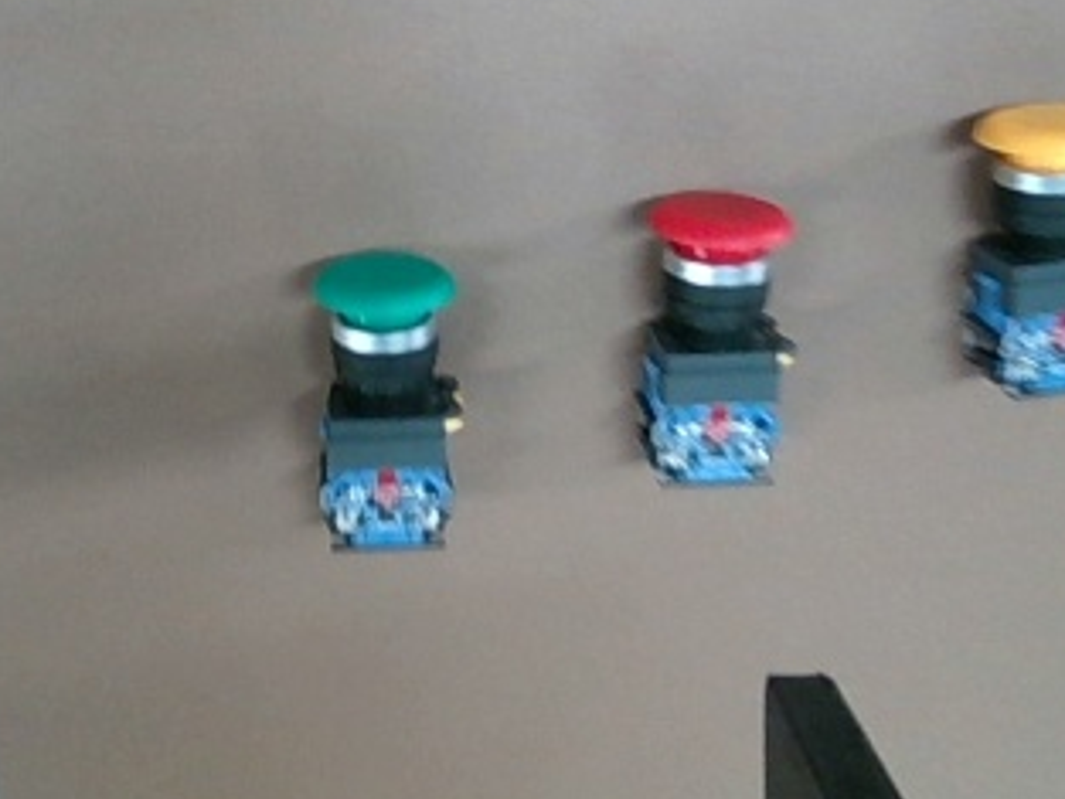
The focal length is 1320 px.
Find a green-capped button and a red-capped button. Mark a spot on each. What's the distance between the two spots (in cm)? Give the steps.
Green-capped button: at (369, 287), depth ≈ 34.8 cm
Red-capped button: at (716, 226), depth ≈ 35.0 cm
Offset across the image ≈ 9.3 cm
Depth offset = 35.0 - 34.8 = 0.2 cm
Distance = sqrt(offset across the image^2 + depth offset^2) = sqrt(9.3^2 + 0.2^2) = 9.3 cm
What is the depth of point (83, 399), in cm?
37.3
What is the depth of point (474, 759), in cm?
41.4
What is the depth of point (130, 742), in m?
0.402
